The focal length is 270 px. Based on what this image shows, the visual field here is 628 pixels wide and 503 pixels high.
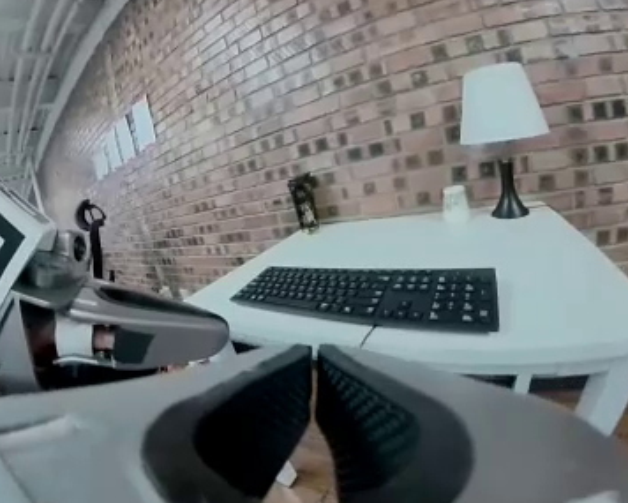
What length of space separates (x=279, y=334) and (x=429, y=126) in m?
0.69

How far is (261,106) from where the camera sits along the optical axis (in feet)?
3.04

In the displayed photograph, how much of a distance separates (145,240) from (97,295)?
194.3cm

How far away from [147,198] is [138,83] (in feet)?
2.40

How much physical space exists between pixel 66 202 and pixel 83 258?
3860 millimetres

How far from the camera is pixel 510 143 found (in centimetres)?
60.2

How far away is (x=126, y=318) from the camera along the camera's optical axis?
0.14m

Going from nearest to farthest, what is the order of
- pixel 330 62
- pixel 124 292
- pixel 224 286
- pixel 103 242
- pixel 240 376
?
pixel 240 376 → pixel 124 292 → pixel 224 286 → pixel 330 62 → pixel 103 242

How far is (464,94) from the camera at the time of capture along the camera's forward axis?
51.6 cm

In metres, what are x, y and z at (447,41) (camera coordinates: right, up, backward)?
(0.384, 0.584, -0.566)

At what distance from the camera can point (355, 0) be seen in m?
0.62

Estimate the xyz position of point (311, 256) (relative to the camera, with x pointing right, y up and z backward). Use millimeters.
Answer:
(-7, -14, -678)

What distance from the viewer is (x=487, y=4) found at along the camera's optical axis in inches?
18.35

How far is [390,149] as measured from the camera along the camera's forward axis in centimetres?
77.3

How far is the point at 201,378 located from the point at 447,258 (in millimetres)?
491

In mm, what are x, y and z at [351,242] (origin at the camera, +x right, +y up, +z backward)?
(102, 23, -710)

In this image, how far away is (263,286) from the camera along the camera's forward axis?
0.52 m

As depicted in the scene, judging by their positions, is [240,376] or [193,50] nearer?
[240,376]

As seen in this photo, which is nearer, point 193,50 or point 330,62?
point 330,62

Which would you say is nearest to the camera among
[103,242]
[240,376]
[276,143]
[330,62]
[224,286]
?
[240,376]

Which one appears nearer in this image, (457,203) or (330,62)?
(457,203)

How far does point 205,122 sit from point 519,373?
1334mm

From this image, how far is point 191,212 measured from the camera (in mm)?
1362
